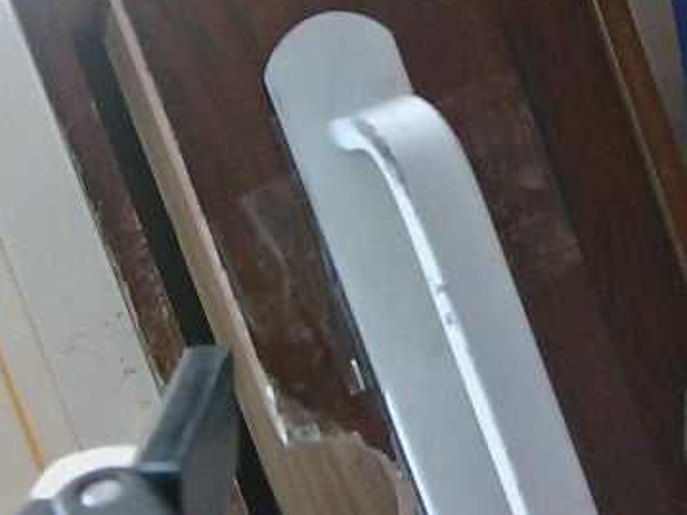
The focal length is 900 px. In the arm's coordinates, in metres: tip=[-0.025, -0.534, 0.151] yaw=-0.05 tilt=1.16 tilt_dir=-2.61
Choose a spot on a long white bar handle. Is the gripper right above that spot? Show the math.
Long white bar handle: pixel (431, 278)
Spot straight below the gripper: (473, 351)
Error right in the picture ≈ -0.012 m
Error up in the picture ≈ 0.010 m
Picture right, in the arm's axes = (cos(yaw), sin(yaw)) = (cos(-0.05), sin(-0.05)) = (0.999, -0.050)
Picture up, in the arm's axes = (-sin(yaw), cos(yaw)) = (0.050, 0.999)
Move = error right × picture right + error up × picture up = -0.012 × (0.999, -0.050) + 0.010 × (0.050, 0.999) = (-0.011, 0.011) m
Target = tip + move = (-0.025, -0.534) + (-0.011, 0.011) = (-0.036, -0.523) m
Distance to move = √((-0.011)² + 0.011²) = 0.016 m
Lined up (within 0.02 m)? 0.016 < 0.02, so yes
